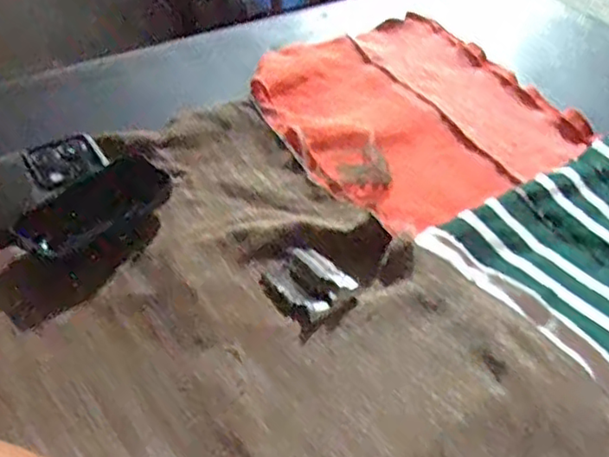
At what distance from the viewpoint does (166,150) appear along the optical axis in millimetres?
501

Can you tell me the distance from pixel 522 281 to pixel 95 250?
0.287 m

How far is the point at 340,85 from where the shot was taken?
2.004 feet

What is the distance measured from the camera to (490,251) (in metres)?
0.446

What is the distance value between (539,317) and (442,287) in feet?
0.205

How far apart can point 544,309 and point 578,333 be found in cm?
2.4

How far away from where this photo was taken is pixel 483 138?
1.840 feet

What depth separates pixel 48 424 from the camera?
1.187 ft

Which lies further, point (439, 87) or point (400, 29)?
point (400, 29)

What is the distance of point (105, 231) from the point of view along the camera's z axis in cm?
44.2

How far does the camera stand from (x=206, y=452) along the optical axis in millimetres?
334

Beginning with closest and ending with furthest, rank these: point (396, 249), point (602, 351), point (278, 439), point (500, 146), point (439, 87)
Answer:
point (278, 439) → point (602, 351) → point (396, 249) → point (500, 146) → point (439, 87)

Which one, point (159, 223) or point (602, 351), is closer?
point (602, 351)

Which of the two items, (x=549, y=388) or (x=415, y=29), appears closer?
(x=549, y=388)

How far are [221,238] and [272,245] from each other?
0.037 metres

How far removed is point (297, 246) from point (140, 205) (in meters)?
0.118

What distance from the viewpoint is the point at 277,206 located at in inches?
18.75

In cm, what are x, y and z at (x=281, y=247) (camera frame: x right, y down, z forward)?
(-1.6, 1.3, 44.2)

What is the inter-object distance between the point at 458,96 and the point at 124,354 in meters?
0.399

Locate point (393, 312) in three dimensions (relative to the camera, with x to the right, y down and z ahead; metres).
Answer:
(0.056, 0.053, 0.405)

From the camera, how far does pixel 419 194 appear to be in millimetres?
501

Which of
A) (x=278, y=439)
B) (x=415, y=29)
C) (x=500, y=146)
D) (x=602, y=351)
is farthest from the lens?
(x=415, y=29)

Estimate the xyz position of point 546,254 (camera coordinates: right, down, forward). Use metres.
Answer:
(0.169, 0.018, 0.446)
